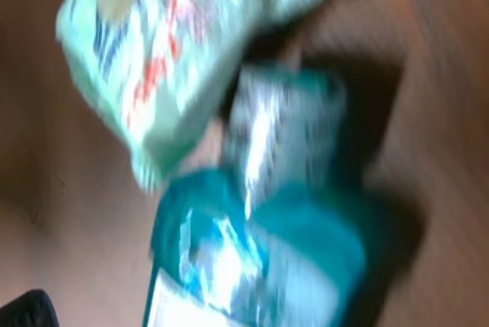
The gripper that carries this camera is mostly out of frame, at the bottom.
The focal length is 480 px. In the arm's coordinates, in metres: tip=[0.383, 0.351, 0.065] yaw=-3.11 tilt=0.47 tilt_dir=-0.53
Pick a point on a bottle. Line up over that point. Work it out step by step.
Bottle: at (257, 243)
Going straight down, the gripper lands at: (352, 234)
Offset right in the image ≈ -0.025 m
Offset up in the image ≈ -0.002 m
Image right, in the arm's axes = (cos(yaw), sin(yaw)) = (cos(-3.11), sin(-3.11)) = (-1.000, -0.032)
Image up, in the arm's axes = (-sin(yaw), cos(yaw)) = (0.032, -1.000)
Move = offset right × image right + offset up × image up = -0.025 × (-1.000, -0.032) + (-0.002) × (0.032, -1.000) = (0.025, 0.003) m
Target = tip + move = (0.383, 0.351) + (0.025, 0.003) = (0.408, 0.354) m
Distance to move = √(0.025² + 0.003²) = 0.025 m
Lined up before moving (within 0.02 m)? 0.025 ≥ 0.02, so no
